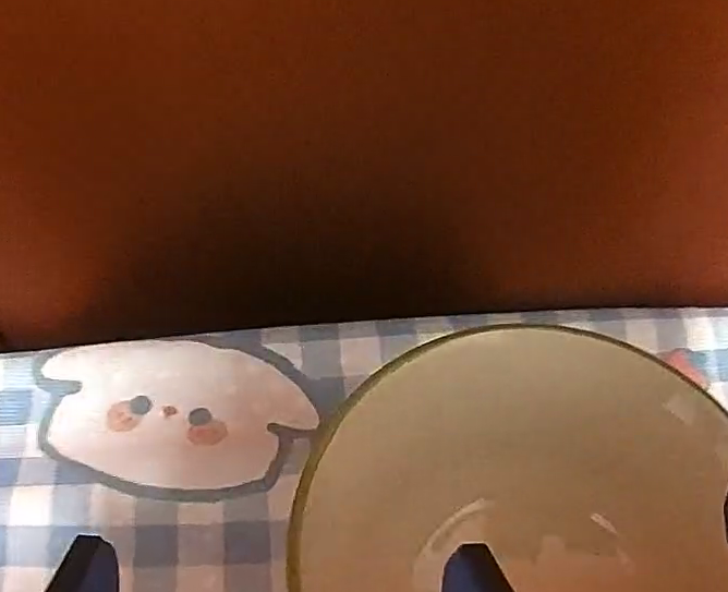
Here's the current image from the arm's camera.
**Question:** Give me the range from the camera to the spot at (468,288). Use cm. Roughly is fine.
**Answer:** 27 centimetres.

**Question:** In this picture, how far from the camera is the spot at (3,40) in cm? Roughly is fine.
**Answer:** 15 centimetres.

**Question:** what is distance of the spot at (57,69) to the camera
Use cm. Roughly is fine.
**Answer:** 16 centimetres.

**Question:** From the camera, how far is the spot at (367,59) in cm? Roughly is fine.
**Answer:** 18 centimetres.

